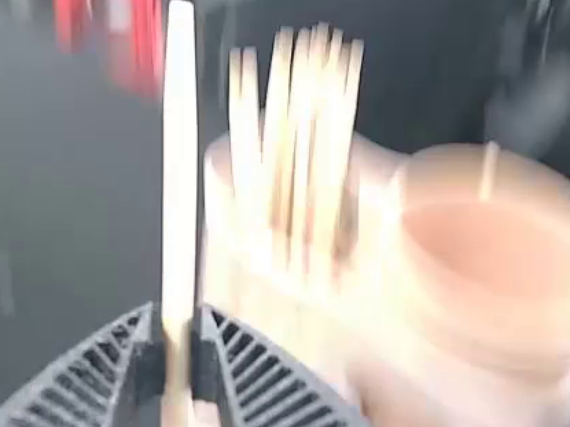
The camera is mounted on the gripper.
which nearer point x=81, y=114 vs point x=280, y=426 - Point x=280, y=426.
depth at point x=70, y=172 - 47 centimeters.
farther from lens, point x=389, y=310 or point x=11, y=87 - Point x=11, y=87.
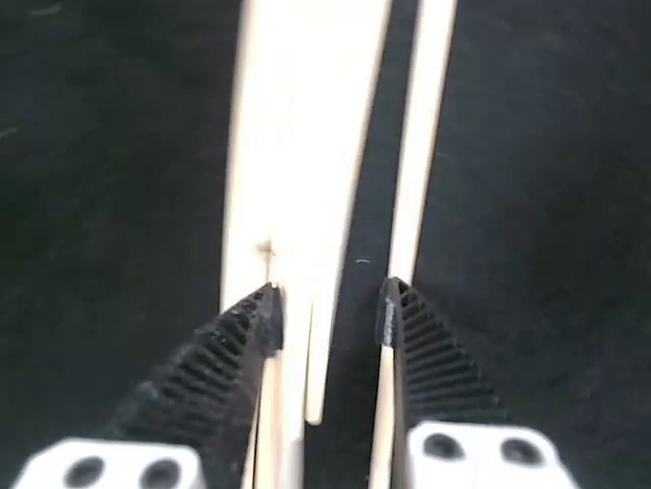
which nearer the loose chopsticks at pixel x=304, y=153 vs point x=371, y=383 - The loose chopsticks at pixel x=304, y=153.
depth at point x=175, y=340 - 13 centimeters.
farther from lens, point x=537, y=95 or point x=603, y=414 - Point x=603, y=414.
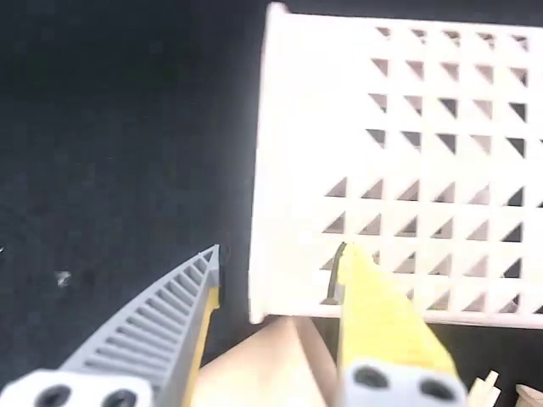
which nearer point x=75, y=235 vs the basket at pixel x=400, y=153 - The basket at pixel x=400, y=153.
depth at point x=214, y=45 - 22 centimeters.
